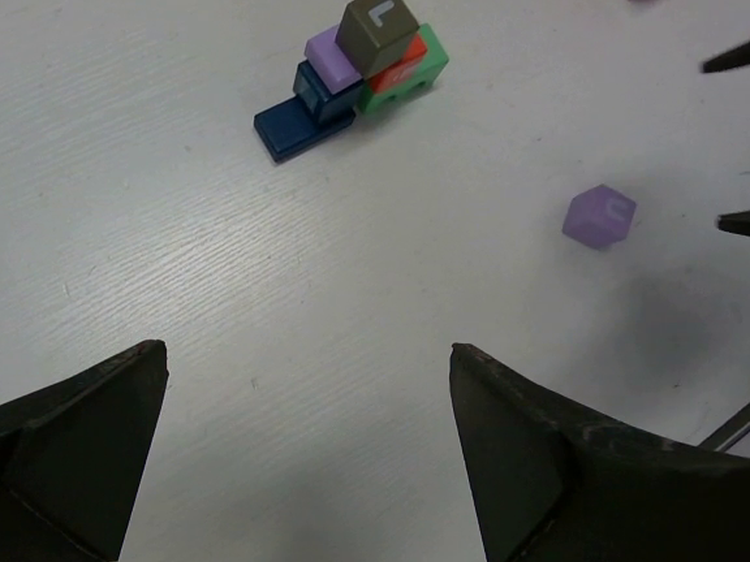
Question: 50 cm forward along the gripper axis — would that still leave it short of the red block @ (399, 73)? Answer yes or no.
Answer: no

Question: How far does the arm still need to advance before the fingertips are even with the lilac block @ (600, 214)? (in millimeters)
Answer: ~175 mm

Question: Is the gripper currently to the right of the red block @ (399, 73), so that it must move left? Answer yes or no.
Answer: no

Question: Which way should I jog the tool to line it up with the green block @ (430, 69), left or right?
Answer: right

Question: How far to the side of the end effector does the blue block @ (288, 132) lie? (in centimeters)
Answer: left by 1.8 cm

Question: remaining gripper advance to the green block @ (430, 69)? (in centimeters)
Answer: ~23.9 cm

